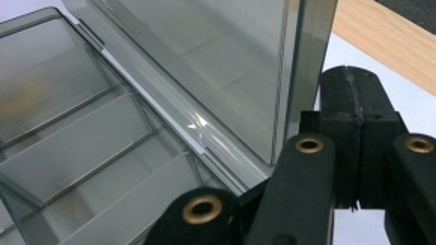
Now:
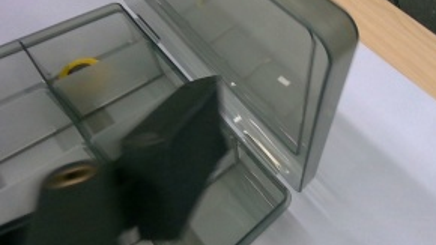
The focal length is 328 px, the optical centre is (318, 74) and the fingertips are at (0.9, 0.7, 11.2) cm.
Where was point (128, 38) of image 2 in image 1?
[66, 47]
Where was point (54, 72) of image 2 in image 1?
out of view
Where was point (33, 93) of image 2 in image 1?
out of view
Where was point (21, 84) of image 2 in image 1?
out of view
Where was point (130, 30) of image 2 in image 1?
[70, 39]
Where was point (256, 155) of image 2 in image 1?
[220, 178]
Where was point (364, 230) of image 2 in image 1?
out of view
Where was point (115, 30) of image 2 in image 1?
[50, 40]
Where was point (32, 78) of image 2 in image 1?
out of view
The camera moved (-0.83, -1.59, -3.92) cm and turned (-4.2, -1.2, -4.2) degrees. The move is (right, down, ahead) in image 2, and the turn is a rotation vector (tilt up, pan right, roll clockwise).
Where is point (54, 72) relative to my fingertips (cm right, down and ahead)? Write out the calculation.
Match in image 1: out of view, so can't triangulate
Depth ≈ 24.1 cm
Right of the camera ≈ -19.6 cm
Down from the camera ≈ -0.1 cm
From the fingertips = (right, down, depth) - fingertips = (-19.6, -0.1, 24.1) - (0.9, 0.7, 11.2) = (-20.5, -0.8, 12.9) cm
Between the fingers? no
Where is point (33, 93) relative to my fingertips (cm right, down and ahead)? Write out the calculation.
Match in image 1: out of view, so can't triangulate
Depth ≈ 19.1 cm
Right of the camera = (x - centre x) × depth / focal length = (33 - 318) × 19.1 / 328 = -16.6 cm
Down from the camera = (y - centre y) × depth / focal length = (93 - 74) × 19.1 / 328 = 1.1 cm
From the fingertips = (right, down, depth) - fingertips = (-16.6, 1.1, 19.1) - (0.9, 0.7, 11.2) = (-17.5, 0.4, 7.9) cm
Between the fingers? no
